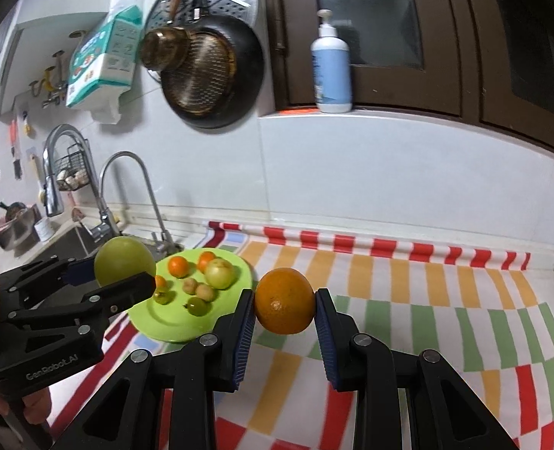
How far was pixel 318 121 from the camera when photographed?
0.352 meters

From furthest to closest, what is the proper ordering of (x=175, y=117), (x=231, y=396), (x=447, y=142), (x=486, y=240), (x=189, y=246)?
1. (x=189, y=246)
2. (x=175, y=117)
3. (x=486, y=240)
4. (x=447, y=142)
5. (x=231, y=396)

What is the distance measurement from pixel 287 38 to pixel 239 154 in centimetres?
25.3

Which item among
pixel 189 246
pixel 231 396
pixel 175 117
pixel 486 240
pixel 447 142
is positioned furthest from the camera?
pixel 189 246

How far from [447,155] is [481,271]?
0.233 m

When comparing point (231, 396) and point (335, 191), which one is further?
point (335, 191)

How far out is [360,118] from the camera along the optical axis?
0.326m

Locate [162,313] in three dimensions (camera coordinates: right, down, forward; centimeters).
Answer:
(-18.1, 13.8, 32.2)

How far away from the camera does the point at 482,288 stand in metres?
0.283

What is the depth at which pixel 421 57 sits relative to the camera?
0.284m

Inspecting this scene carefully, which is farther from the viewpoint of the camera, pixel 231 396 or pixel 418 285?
pixel 418 285

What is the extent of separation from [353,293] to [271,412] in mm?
213

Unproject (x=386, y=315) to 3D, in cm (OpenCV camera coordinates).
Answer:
(15.5, 12.7, 29.1)

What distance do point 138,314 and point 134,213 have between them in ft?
1.439

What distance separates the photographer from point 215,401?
20.5 centimetres

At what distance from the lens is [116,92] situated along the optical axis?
1.229 ft

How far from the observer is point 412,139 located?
0.309m

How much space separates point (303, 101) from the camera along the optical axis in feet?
1.327

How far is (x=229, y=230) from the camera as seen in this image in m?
0.504

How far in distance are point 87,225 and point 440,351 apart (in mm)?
1105

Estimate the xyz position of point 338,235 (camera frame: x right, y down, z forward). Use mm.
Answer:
(110, 19, 413)

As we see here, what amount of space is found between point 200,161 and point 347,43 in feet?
1.250

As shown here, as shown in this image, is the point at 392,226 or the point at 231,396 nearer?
the point at 231,396
